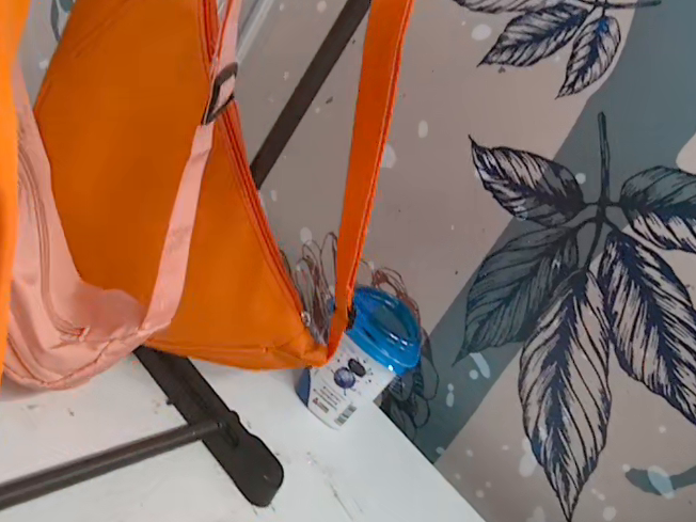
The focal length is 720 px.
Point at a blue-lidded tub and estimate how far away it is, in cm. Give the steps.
Pixel: (379, 348)
Endpoints: (325, 421), (403, 303)
Size in pixels = sqrt((403 - 325)^2 + (421 - 303)^2) = 141 px
True size: about 12.9 cm
Distance from the camera = focal length * true size / size in pixels = 720 * 12.9 / 141 = 65.9 cm
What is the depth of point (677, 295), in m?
0.65
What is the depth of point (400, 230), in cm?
80.3
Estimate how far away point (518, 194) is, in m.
0.72
